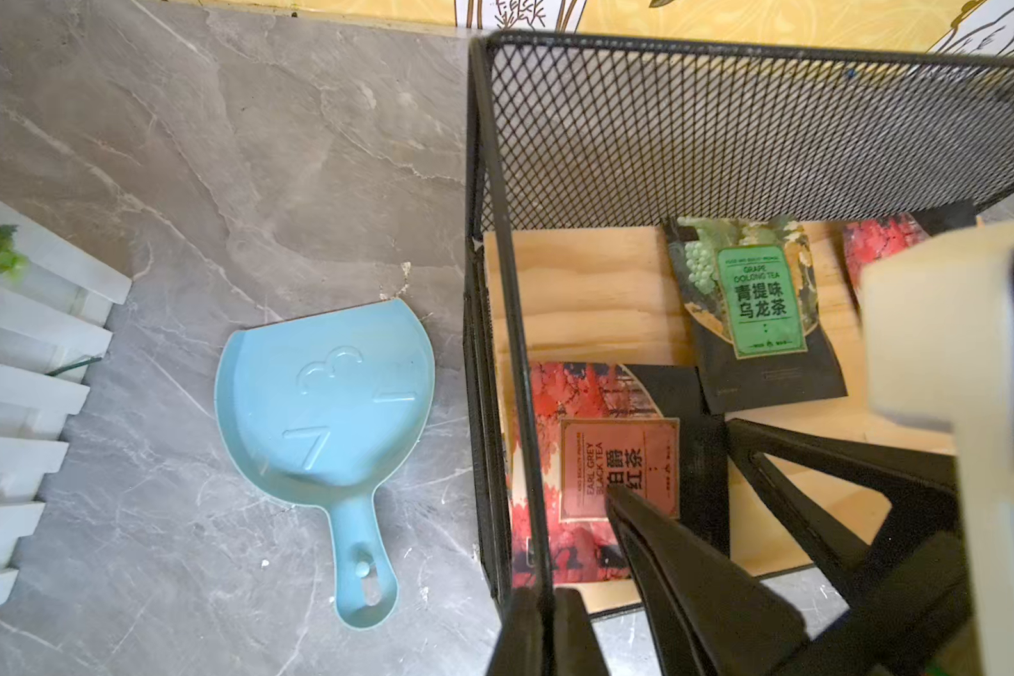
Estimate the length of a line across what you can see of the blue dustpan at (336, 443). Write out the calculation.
Physical span ≈ 20.6 cm
Edges: (310, 316), (374, 625)
Span in the image = √((374 - 310)² + (625 - 316)²) = 316 px
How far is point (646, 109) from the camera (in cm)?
14.2
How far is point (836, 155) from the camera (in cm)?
17.7
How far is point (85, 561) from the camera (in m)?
0.272
